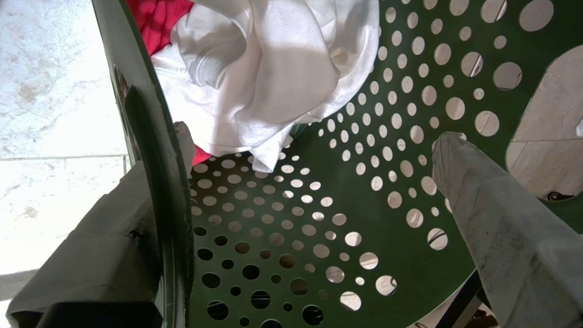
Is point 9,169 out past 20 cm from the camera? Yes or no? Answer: yes
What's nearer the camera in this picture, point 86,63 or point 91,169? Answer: Point 86,63 sits closer.
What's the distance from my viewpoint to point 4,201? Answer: Around 41.2 cm.
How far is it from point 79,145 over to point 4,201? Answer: That's roughly 11.9 cm.
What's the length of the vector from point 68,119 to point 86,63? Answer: 7.4 cm
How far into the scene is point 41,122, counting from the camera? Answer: Depth: 38.3 cm.
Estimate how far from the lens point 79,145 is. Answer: 41.6 cm, roughly.
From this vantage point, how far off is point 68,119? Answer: About 39.4 cm.
